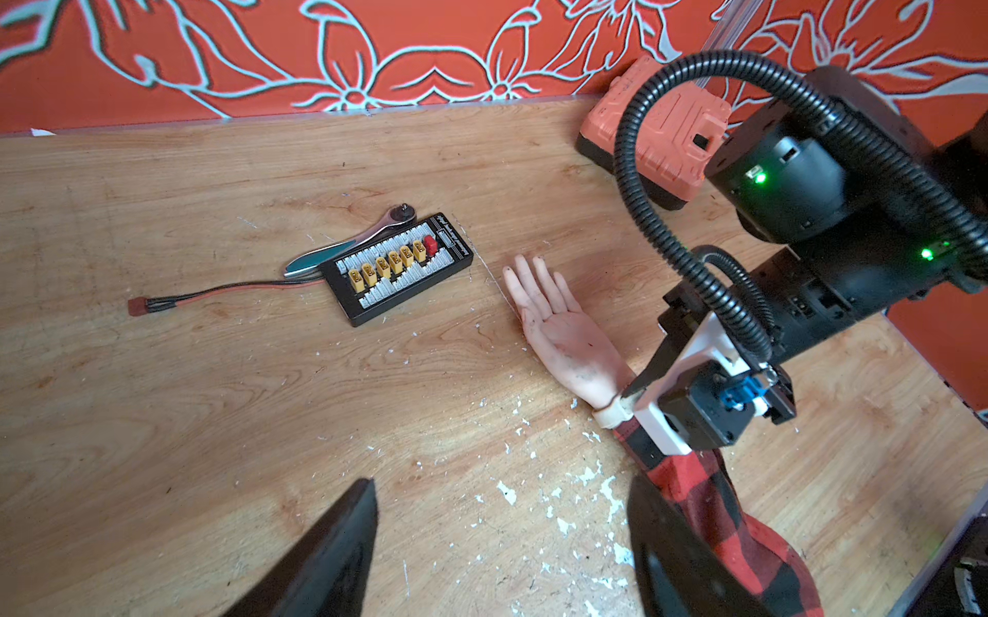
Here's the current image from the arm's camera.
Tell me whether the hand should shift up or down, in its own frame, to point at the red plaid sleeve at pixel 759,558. down
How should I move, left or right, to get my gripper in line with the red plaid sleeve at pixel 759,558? right
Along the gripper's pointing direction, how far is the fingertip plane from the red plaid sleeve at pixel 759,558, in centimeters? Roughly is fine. 9
